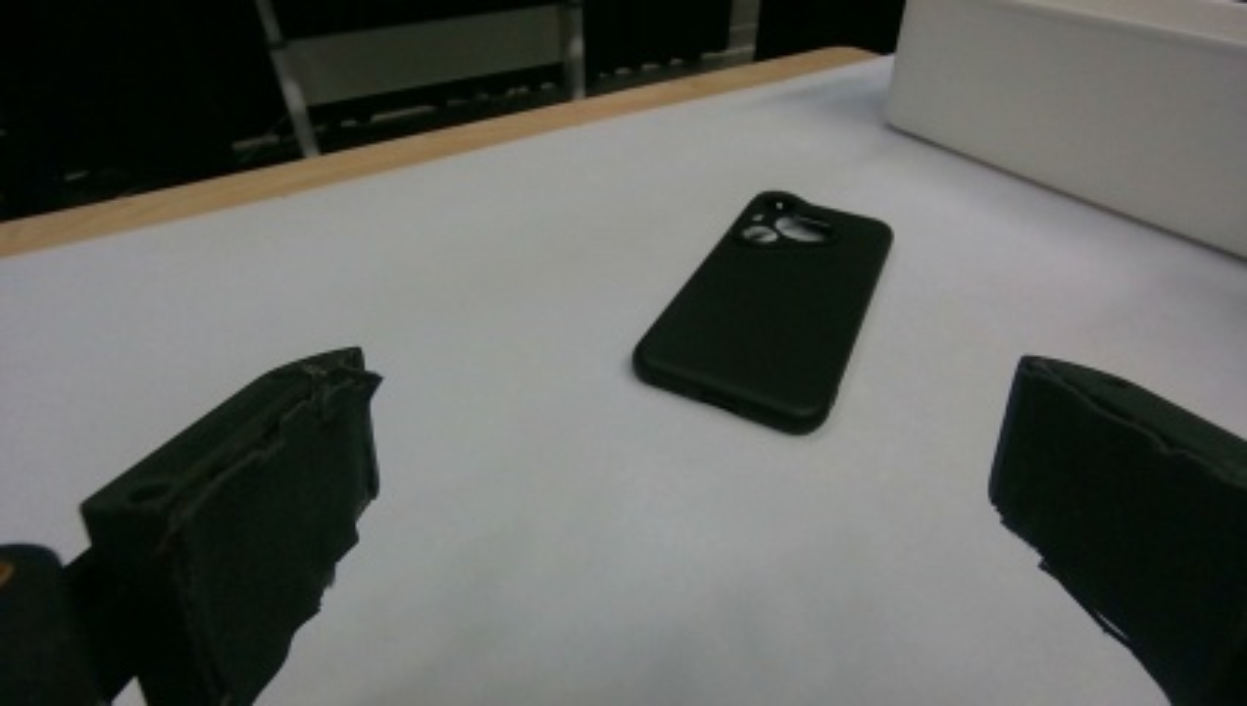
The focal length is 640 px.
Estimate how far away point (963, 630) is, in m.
0.176
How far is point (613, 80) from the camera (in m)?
2.450
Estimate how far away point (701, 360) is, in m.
0.247
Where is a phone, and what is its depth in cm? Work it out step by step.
Location: (745, 345)
Opposite edges: (696, 277), (853, 335)
Size in the image = √((853 − 696)² + (335 − 277)²) = 167 px
Real size ≈ 7.2 cm
Distance = focal length × real size ÷ size in the image = 640 × 7.2 ÷ 167 = 27.6 cm
